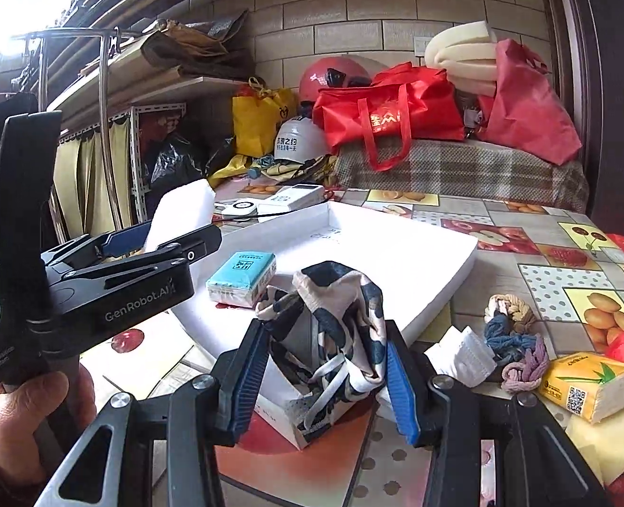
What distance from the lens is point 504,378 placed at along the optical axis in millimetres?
159

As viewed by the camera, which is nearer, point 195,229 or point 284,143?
point 195,229

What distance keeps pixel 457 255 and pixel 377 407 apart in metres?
0.230

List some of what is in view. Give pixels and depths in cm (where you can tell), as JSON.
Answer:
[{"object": "foam", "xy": [184, 209], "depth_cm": 20.1}, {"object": "fruit-patterned oilcloth table", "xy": [550, 280], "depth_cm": 28.1}, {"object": "folded white ribbed sock", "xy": [464, 356], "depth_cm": 16.4}, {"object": "small pale-blue tissue pack", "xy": [241, 276], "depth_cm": 28.1}, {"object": "crumpled cloth", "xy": [331, 328], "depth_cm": 9.6}, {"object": "pale yellow sponge", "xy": [607, 442]}]

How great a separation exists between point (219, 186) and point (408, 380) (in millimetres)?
1048

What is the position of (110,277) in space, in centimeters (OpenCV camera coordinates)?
(-9.0, 1.1, 10.8)

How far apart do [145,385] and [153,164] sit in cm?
101.9

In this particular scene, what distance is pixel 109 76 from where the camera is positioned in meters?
0.650

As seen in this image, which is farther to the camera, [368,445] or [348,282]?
[368,445]

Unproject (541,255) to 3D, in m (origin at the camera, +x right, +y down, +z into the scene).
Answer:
(0.338, 0.004, 0.334)

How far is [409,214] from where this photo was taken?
0.512 meters

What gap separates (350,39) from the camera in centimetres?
90.1

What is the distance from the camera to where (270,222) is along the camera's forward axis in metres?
0.403

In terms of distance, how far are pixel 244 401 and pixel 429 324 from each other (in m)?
0.216

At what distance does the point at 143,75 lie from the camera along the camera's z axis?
26.50 inches

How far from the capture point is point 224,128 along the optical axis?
117.0 centimetres

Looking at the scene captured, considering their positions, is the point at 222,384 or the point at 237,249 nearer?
the point at 222,384

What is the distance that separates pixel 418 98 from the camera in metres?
0.628
